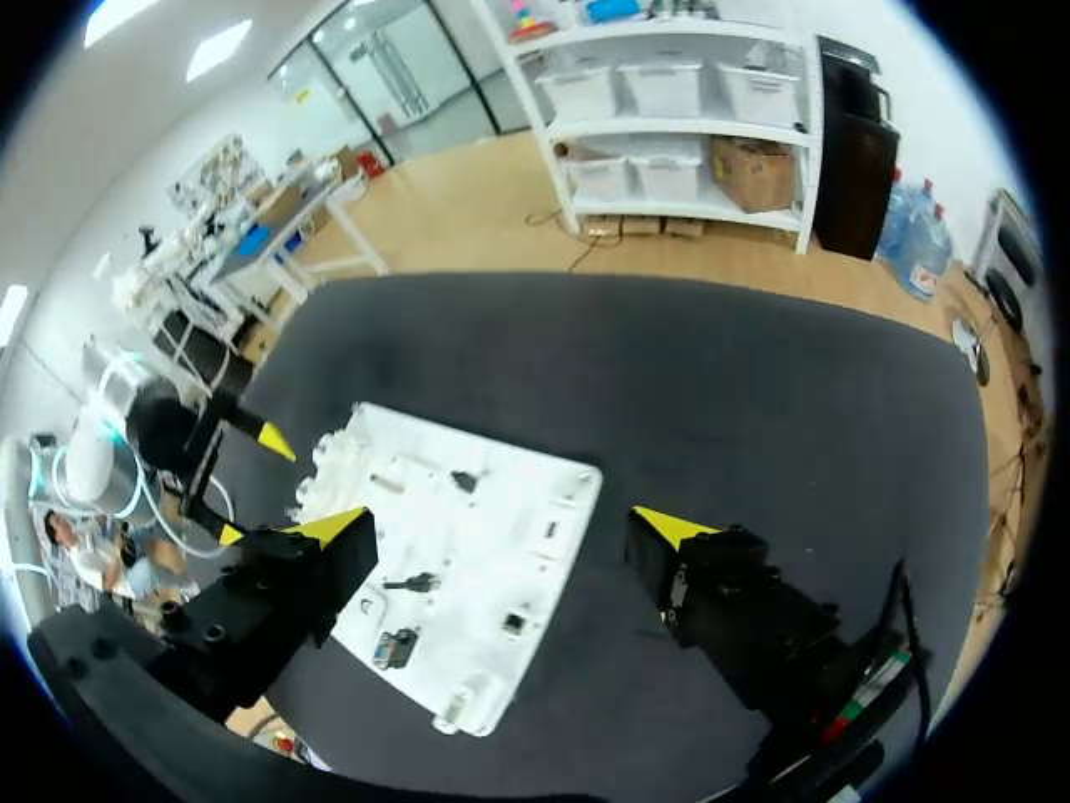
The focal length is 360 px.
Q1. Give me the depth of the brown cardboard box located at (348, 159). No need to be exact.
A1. Looks like 273 cm.

